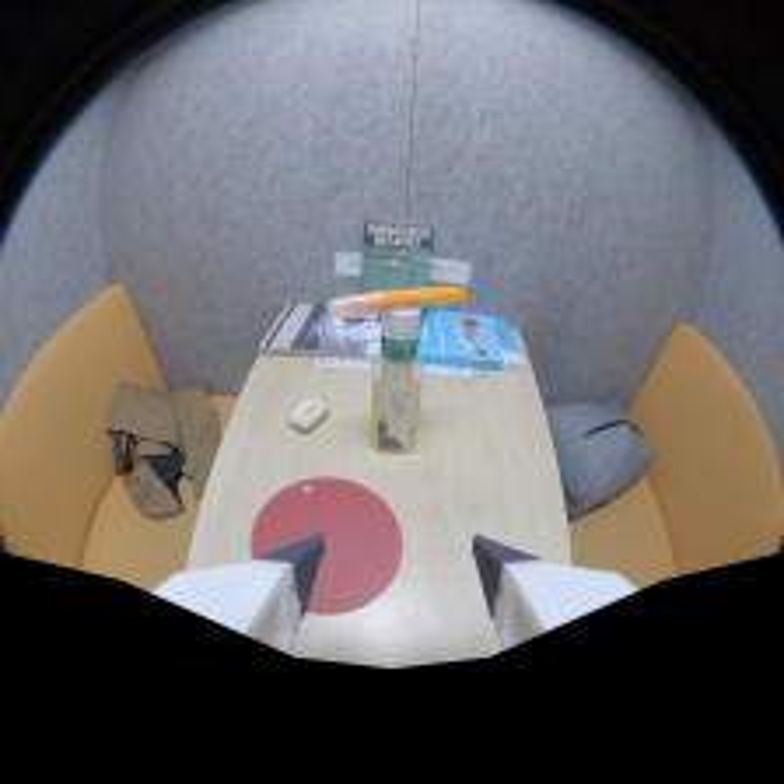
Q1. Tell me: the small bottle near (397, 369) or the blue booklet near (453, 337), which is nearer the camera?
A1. The small bottle.

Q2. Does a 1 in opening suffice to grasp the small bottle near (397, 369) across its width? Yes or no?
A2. No.

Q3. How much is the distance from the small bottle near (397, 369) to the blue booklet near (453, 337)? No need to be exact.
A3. 12 in.

